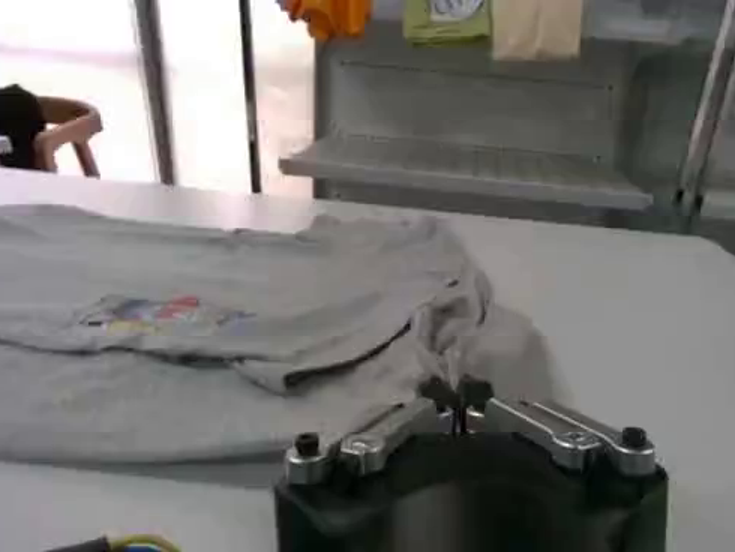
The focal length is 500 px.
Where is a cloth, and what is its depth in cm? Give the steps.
Pixel: (537, 26)
Opposite edges: (492, 30), (581, 30)
Apparent size = 581 − 492 = 89 px
Actual size ≈ 18.7 cm
Depth = focal length × actual size ÷ apparent size = 500 × 18.7 ÷ 89 = 105.1 cm
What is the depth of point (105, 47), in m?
1.765
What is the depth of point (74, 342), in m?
0.323
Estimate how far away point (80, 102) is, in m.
1.692
